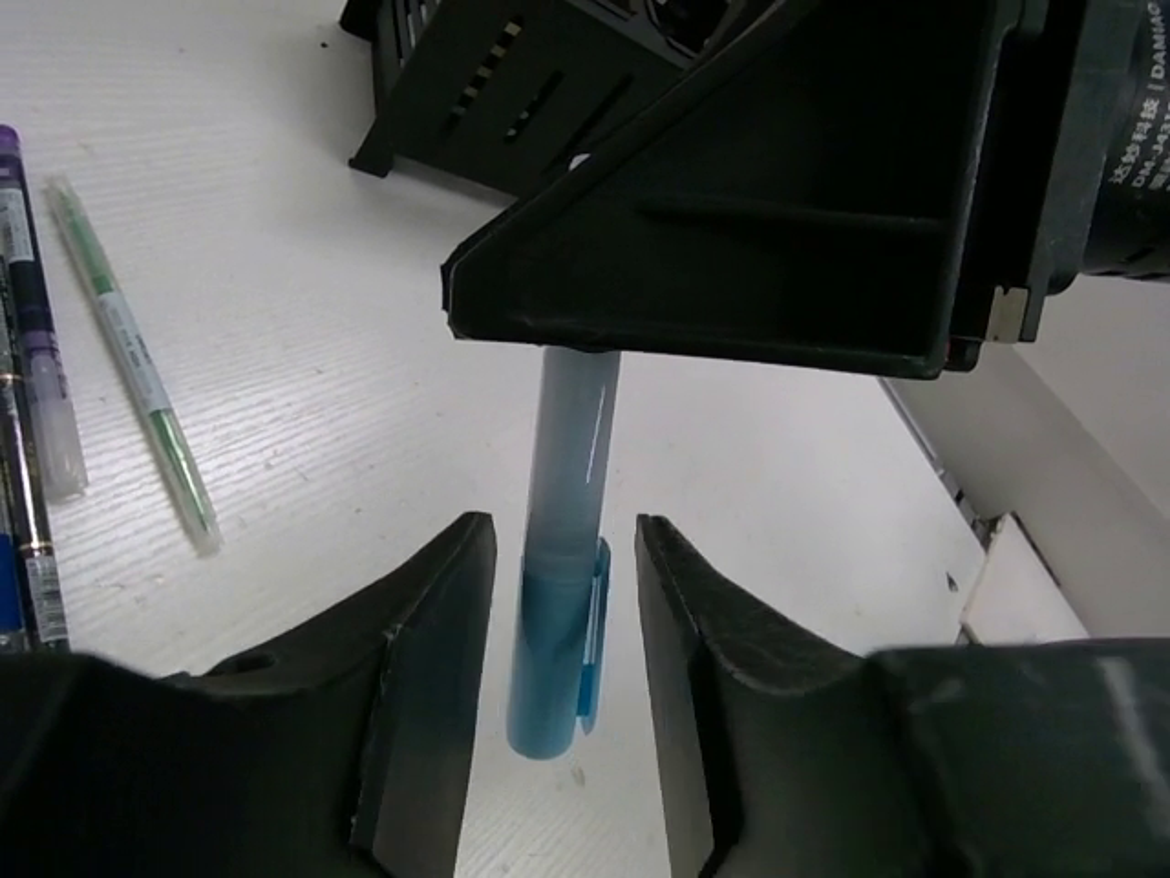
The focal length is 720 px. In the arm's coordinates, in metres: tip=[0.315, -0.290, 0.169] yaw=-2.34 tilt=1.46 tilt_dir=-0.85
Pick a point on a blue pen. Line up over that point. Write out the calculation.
Blue pen: at (558, 624)
Where the gripper would land: (562, 527)
Offset right in the picture ≈ 0.000 m
Offset up in the picture ≈ -0.021 m
Picture right, in the arm's axes = (cos(yaw), sin(yaw)) = (cos(-2.34), sin(-2.34)) = (-0.696, -0.718)
Picture up, in the arm's axes = (-sin(yaw), cos(yaw)) = (0.718, -0.696)
Move = offset right × picture right + offset up × picture up = 0.000 × (-0.696, -0.718) + (-0.021) × (0.718, -0.696) = (-0.015, 0.015) m
Goal = tip + move = (0.315, -0.290) + (-0.015, 0.015) = (0.300, -0.275) m
Length of the move = √((-0.015)² + 0.015²) = 0.021 m
Lined up before the move (within 0.02 m)? 0.021 ≥ 0.02, so no
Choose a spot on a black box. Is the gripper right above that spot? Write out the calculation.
Black box: at (479, 94)
Where the gripper would land: (562, 527)
Offset right in the picture ≈ -0.001 m
Offset up in the picture ≈ 0.250 m
Picture right, in the arm's axes = (cos(yaw), sin(yaw)) = (cos(-2.34), sin(-2.34)) = (-0.696, -0.718)
Picture up, in the arm's axes = (-sin(yaw), cos(yaw)) = (0.718, -0.696)
Move = offset right × picture right + offset up × picture up = -0.001 × (-0.696, -0.718) + 0.250 × (0.718, -0.696) = (0.180, -0.173) m
Goal = tip + move = (0.315, -0.290) + (0.180, -0.173) = (0.495, -0.463) m
Length of the move = √(0.180² + (-0.173)²) = 0.250 m
Lined up (within 0.02 m)? 0.250 ≥ 0.02, so no
